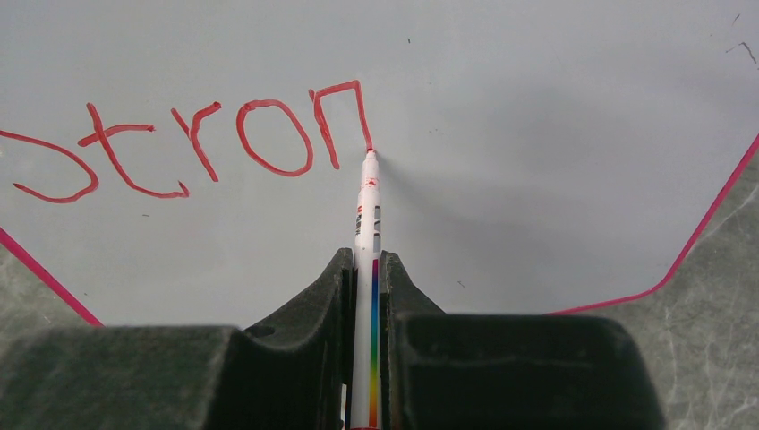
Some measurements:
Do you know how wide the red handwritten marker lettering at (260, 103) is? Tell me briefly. I'd say 0.029 meters.
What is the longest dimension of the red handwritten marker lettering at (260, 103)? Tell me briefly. Probably 0.042 meters.
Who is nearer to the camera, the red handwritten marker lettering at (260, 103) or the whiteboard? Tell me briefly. The red handwritten marker lettering is closest.
